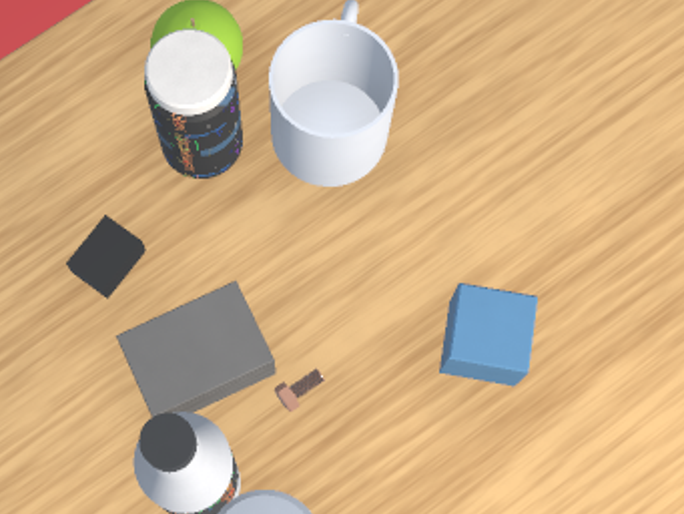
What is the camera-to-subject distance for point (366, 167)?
895mm

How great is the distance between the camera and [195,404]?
828 mm

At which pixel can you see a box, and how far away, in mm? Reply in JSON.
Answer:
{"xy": [197, 352], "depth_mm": 813}

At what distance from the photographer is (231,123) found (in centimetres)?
83.3

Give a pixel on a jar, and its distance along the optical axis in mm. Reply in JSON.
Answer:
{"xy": [195, 103], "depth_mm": 775}

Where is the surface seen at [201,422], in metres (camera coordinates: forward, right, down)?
(0.699, -0.085, 0.100)

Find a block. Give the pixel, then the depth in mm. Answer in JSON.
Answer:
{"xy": [488, 334], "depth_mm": 823}

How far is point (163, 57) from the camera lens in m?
0.784

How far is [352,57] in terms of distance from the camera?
2.899 ft

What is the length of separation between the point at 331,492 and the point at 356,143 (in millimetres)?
251

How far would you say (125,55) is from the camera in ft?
3.060

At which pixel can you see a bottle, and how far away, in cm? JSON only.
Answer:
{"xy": [185, 466], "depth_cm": 63.1}

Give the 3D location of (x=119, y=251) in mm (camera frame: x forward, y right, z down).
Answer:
(858, -166, -4)

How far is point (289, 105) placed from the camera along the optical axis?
0.921 meters

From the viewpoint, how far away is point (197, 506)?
69.8 cm
